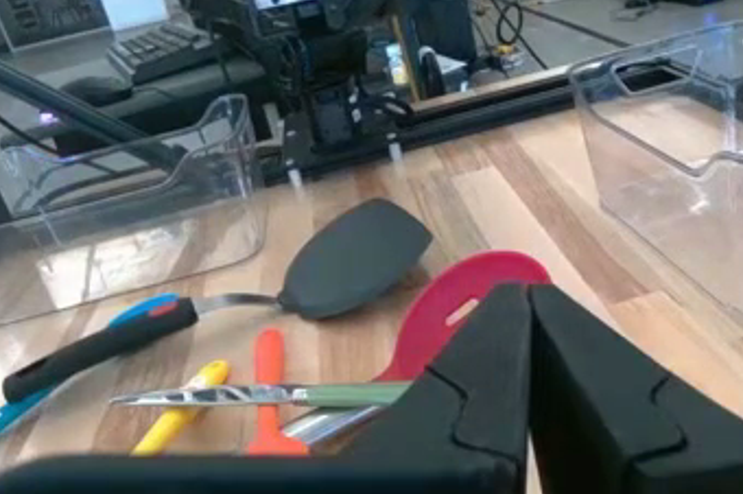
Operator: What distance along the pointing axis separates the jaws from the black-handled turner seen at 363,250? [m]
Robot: 0.366 metres.
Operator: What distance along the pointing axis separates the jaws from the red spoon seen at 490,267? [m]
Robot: 0.266 metres.
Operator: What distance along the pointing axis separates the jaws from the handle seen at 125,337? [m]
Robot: 0.294 metres.
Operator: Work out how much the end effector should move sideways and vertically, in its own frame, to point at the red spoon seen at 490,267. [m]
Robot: Right by 0.006 metres, down by 0.127 metres.
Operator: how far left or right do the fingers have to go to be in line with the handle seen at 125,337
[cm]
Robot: Left by 22.6 centimetres.
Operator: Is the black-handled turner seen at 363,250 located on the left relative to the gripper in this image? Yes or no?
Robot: Yes.
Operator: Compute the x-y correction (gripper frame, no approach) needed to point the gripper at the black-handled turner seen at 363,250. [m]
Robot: Left by 0.081 metres, down by 0.164 metres.
